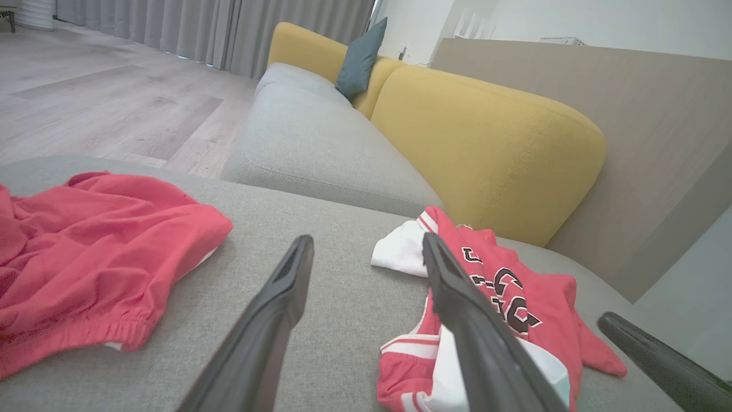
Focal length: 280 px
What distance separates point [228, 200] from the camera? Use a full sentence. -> The camera sees point [228, 200] at a depth of 0.357 m.
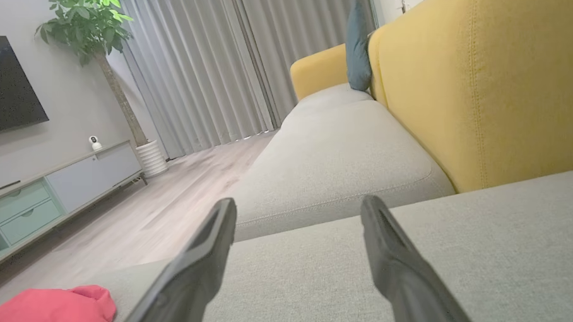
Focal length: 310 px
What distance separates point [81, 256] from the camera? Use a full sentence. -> The camera sees point [81, 256] at a depth of 1.815 m.
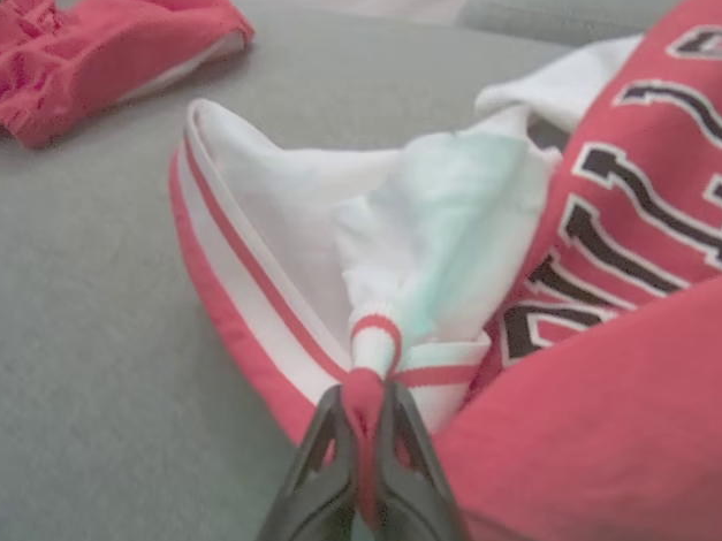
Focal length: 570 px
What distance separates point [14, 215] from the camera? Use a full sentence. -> The camera sees point [14, 215] at a depth of 0.265 m.
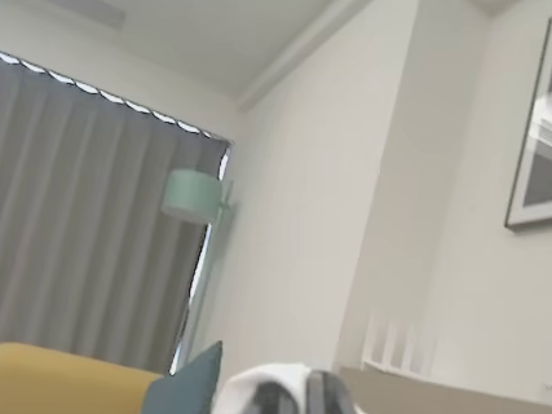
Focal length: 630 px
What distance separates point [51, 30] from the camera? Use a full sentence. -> The camera sees point [51, 30] at a depth of 3.647 m.
